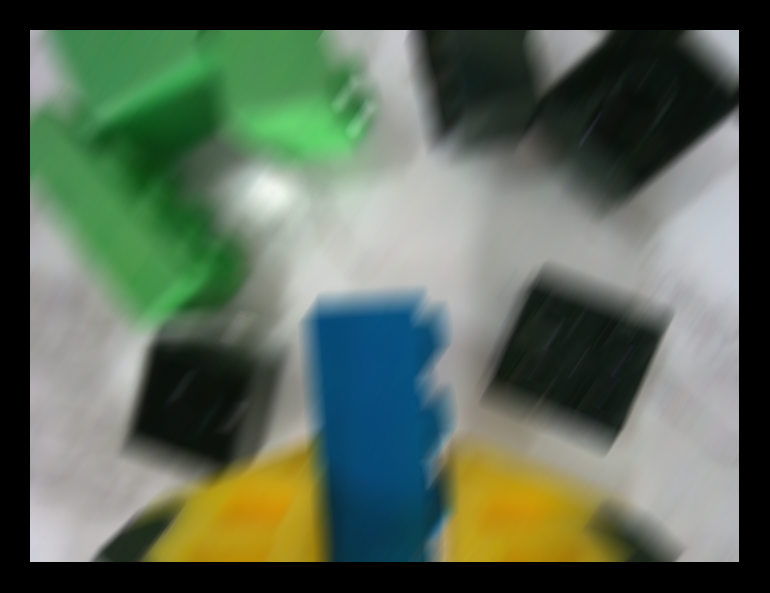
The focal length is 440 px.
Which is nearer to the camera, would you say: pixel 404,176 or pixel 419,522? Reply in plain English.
In the depth comparison of pixel 404,176 and pixel 419,522, the closer one is pixel 419,522.
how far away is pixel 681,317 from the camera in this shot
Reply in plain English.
Pixel 681,317 is at a depth of 11.5cm.
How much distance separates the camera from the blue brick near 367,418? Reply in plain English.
Measured from the camera, the blue brick near 367,418 is 7.4cm away.
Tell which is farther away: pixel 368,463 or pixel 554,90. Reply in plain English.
Of pixel 368,463 and pixel 554,90, the camera is farther from pixel 554,90.
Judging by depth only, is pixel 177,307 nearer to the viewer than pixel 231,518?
no
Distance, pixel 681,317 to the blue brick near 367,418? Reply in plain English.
As the crow flies, pixel 681,317 to the blue brick near 367,418 is 9.3cm.
